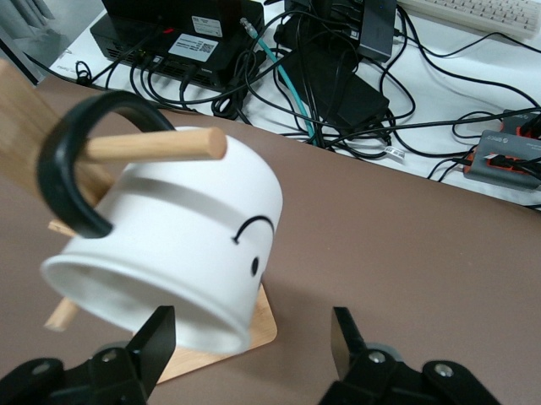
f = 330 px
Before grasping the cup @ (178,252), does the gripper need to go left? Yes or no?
yes
